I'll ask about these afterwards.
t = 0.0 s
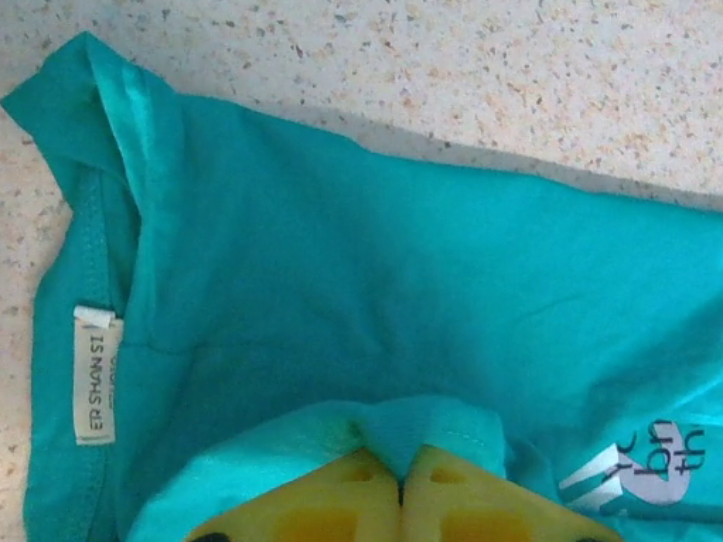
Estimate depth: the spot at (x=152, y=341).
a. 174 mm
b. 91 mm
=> a
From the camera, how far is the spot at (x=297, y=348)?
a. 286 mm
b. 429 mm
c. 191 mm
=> c
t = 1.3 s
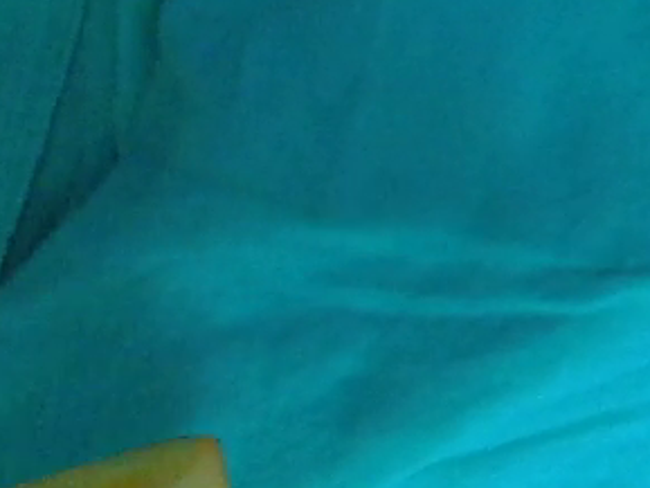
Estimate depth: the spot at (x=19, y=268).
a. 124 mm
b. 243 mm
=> a
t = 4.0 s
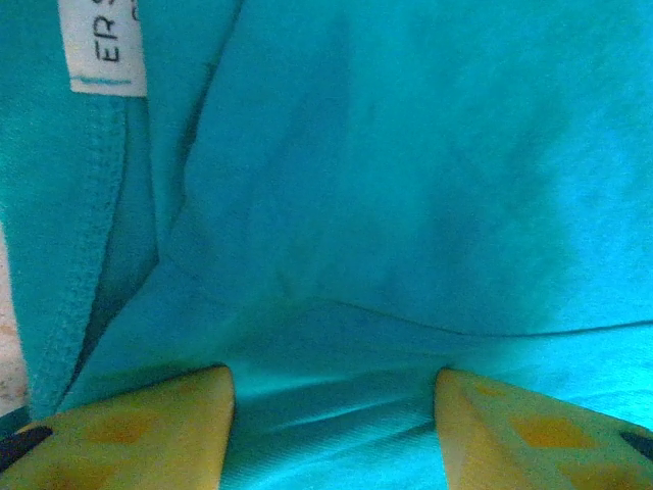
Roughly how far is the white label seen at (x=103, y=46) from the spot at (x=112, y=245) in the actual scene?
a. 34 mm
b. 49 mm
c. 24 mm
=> a
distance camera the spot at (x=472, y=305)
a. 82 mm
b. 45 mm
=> a
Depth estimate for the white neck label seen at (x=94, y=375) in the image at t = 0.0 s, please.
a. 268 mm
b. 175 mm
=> b
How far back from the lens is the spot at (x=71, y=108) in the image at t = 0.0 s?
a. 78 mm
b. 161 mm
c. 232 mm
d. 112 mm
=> b
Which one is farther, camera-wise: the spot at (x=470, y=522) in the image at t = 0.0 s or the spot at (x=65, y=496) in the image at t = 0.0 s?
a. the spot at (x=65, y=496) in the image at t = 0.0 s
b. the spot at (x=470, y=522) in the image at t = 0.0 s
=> a
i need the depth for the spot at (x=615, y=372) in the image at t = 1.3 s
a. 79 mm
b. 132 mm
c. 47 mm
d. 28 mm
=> b
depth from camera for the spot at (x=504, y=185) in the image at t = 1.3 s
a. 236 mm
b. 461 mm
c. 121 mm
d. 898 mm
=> c
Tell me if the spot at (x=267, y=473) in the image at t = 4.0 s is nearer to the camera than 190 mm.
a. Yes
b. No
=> a
